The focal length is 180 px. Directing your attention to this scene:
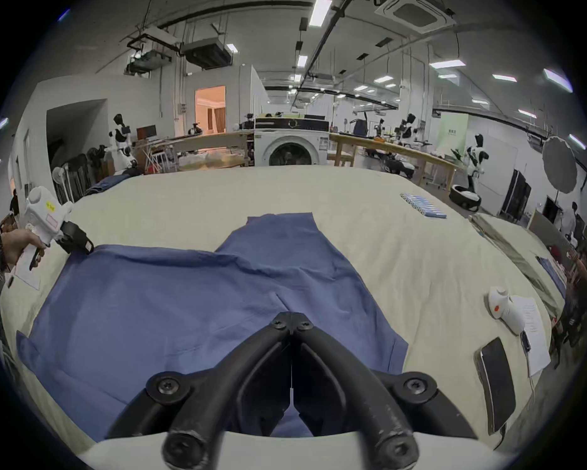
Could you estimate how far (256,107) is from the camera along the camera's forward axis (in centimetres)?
560.6

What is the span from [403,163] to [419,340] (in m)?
4.432

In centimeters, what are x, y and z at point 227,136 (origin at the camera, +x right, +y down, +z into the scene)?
(-54.2, -81.9, 127.4)

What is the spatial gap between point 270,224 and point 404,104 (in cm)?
728.0

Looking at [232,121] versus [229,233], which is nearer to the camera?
[229,233]

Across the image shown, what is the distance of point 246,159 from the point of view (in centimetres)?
159.8

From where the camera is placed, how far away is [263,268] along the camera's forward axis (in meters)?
0.264

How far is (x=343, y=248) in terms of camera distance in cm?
33.1

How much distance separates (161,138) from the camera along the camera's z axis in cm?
409.9

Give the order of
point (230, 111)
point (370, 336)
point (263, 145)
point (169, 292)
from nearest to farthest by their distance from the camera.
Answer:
point (370, 336)
point (169, 292)
point (263, 145)
point (230, 111)

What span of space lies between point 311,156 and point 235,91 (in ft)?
18.125

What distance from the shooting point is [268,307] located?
225 mm

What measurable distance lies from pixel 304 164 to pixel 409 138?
3.444m

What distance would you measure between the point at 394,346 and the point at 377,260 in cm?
16.5

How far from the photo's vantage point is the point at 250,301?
23.2 cm

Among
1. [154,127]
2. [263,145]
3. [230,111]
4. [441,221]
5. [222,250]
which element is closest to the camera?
[222,250]

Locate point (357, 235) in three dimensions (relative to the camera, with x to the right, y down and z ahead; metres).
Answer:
(0.138, 0.001, 0.371)

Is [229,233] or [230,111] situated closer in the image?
[229,233]

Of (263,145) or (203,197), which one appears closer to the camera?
(203,197)

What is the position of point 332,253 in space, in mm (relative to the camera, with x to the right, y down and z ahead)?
(62, 30, 282)

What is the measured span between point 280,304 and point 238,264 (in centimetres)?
9.4

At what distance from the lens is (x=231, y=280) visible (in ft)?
0.835

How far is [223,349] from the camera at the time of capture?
173 millimetres
